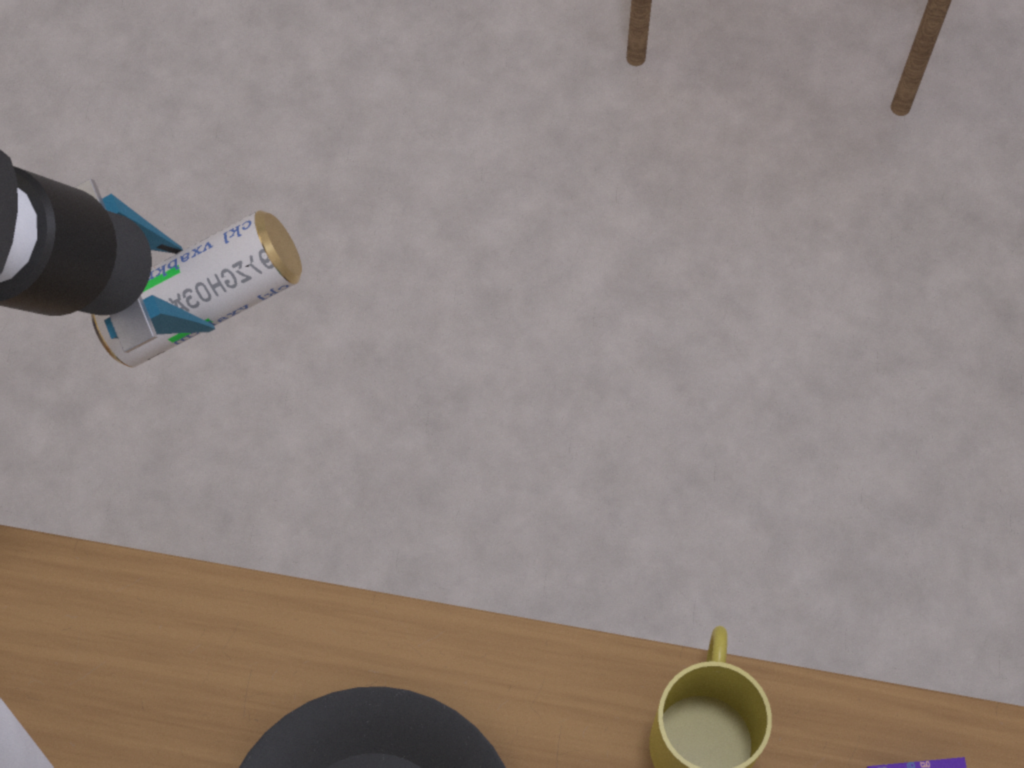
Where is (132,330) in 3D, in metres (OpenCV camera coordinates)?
(-0.222, -0.031, 1.013)

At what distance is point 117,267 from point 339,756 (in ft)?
1.544

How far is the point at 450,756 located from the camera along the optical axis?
127.6 cm

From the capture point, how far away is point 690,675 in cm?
122.4

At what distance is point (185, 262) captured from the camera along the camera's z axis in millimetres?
1113

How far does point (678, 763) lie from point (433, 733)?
7.61 inches

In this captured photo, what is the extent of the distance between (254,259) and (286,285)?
29 millimetres

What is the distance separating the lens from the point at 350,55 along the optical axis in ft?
8.161

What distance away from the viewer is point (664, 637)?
2.155 meters

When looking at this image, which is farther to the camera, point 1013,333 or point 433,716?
point 1013,333

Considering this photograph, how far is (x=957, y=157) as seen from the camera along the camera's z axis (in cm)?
241.2

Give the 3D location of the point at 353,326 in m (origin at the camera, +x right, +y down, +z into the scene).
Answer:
(-0.212, -0.077, 2.323)

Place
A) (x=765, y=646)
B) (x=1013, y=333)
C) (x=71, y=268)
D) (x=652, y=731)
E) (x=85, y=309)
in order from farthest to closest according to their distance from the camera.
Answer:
(x=1013, y=333) → (x=765, y=646) → (x=652, y=731) → (x=85, y=309) → (x=71, y=268)

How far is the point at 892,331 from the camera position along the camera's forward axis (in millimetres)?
2311

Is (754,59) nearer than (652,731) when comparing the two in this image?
No

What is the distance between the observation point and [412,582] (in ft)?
7.172

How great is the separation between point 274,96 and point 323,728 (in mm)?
1367

